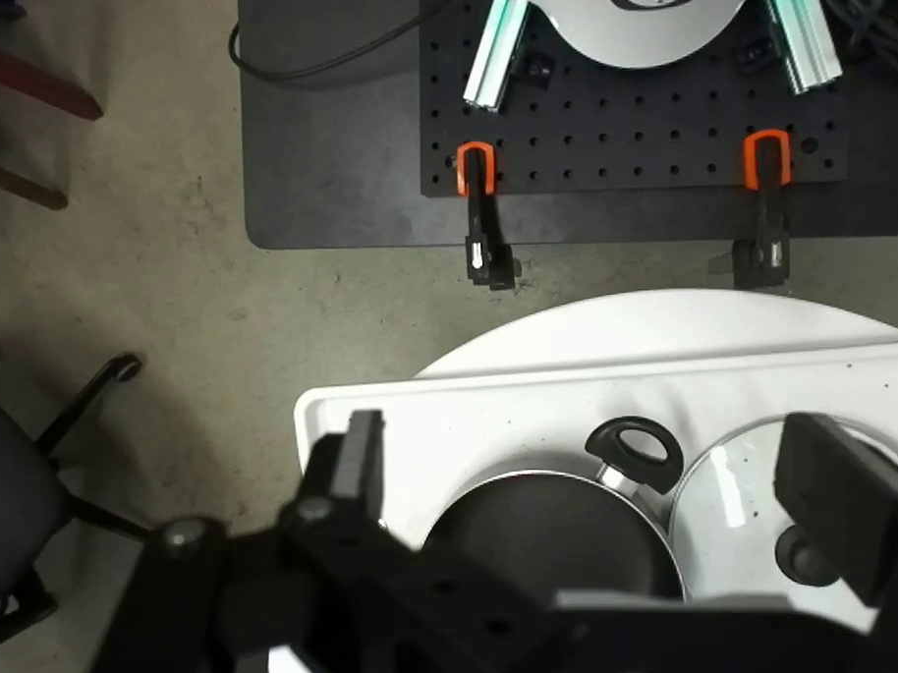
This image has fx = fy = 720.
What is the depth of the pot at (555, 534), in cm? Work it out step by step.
Actual size ≈ 22.9 cm
Opposite edges: (442, 513), (667, 508)
Size in the image = √((667 - 442)² + (513 - 508)²) = 225 px
Distance from the camera = focal length · actual size / size in the image = 720 · 22.9 / 225 = 73.3 cm
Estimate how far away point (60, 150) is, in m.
1.903
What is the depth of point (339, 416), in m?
0.814
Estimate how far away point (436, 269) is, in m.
1.687
